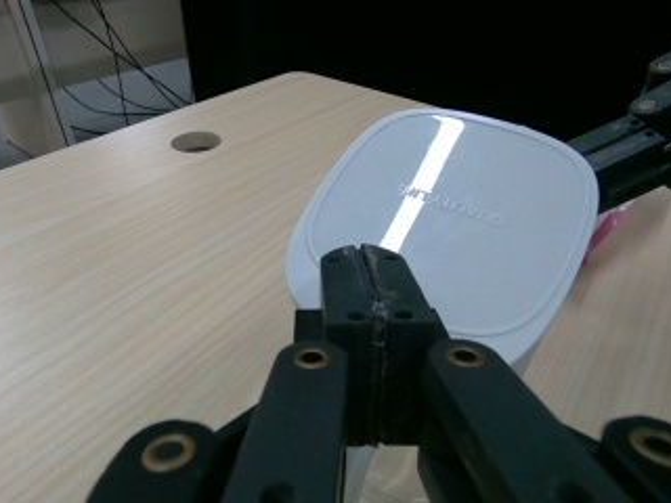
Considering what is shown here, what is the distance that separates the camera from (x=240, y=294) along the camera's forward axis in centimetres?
28.2

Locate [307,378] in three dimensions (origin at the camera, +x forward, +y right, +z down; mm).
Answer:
(67, -4, 19)

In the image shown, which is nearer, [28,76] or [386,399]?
[386,399]

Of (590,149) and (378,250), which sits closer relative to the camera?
(378,250)

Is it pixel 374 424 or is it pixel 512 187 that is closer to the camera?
pixel 374 424

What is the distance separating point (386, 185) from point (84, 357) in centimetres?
18.9

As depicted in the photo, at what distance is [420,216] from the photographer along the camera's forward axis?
0.14 m

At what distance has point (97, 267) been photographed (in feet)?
0.97

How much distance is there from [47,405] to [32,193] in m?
0.22

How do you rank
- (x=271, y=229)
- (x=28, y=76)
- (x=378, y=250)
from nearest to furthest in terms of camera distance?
(x=378, y=250), (x=271, y=229), (x=28, y=76)

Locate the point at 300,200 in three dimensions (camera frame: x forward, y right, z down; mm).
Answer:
(373, -29, -42)

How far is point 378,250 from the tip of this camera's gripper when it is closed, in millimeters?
14

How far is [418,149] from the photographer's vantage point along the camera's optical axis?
0.528ft

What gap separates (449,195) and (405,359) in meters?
0.07

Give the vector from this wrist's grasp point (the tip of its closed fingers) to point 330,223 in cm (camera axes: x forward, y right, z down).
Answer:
(3.6, -0.8, -1.7)

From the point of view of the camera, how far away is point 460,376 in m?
0.07

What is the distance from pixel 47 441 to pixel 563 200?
22.9cm

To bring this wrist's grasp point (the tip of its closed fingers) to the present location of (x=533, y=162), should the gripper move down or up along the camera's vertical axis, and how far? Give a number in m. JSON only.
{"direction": "up", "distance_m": 0.035}

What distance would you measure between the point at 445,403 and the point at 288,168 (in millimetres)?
369

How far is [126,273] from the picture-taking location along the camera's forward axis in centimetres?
29.2

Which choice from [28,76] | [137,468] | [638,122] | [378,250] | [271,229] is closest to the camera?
[137,468]

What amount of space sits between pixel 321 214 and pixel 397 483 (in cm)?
12.2

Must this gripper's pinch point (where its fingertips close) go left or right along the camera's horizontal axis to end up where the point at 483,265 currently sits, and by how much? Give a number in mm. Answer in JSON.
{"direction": "right", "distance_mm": 32}

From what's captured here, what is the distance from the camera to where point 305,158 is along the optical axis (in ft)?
1.42

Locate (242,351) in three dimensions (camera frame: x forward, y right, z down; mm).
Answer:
(246, -51, 54)

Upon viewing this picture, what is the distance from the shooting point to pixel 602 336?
268 mm

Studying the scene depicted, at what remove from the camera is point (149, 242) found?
320mm
